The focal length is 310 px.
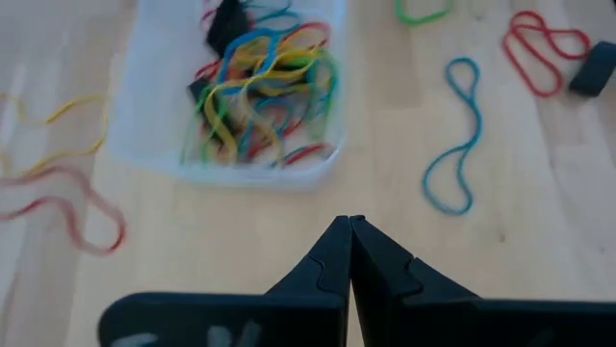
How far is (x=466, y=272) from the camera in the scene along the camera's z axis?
0.741ft

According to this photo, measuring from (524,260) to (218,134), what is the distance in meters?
0.253

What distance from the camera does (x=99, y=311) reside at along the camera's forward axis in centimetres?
23.0

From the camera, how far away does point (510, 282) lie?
223 millimetres

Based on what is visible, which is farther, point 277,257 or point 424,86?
point 424,86

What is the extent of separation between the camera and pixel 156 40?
0.295 metres

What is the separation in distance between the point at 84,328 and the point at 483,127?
0.346 meters

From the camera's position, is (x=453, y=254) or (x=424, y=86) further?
(x=424, y=86)

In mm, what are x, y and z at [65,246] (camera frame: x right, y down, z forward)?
(-195, 55, 245)

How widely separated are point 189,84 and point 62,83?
12.2cm

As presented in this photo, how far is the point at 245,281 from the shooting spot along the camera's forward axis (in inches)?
9.11

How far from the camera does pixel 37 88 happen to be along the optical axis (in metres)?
0.287

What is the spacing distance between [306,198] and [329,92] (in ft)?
0.301

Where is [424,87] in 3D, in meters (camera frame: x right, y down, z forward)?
(0.099, -0.077, 0.268)

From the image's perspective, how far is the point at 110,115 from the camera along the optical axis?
0.904 ft

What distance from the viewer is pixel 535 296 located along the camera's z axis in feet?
0.720

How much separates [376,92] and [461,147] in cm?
8.4

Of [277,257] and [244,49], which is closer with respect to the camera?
[277,257]

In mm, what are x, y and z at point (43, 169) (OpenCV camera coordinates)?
(-229, -7, 264)

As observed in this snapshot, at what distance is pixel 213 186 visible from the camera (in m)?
0.253

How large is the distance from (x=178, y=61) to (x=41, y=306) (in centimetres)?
22.6
